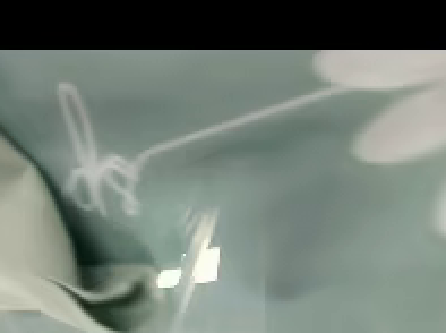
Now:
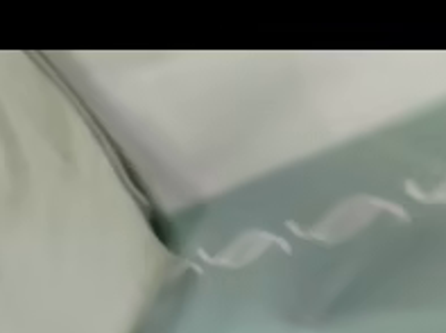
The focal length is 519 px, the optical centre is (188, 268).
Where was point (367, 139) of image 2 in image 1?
out of view
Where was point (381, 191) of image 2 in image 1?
out of view
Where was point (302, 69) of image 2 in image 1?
out of view
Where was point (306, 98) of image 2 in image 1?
out of view
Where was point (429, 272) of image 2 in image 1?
out of view
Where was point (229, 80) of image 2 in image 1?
out of view
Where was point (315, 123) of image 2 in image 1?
out of view
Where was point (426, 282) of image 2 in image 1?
out of view
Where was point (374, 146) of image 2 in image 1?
out of view
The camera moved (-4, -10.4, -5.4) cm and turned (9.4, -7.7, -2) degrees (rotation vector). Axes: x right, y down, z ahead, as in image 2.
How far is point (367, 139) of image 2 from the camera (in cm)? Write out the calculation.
Match in image 1: out of view, so can't triangulate
Depth by eye ≈ 14.5 cm
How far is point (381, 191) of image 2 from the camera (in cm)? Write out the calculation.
Match in image 1: out of view, so can't triangulate
Depth by eye ≈ 15.0 cm
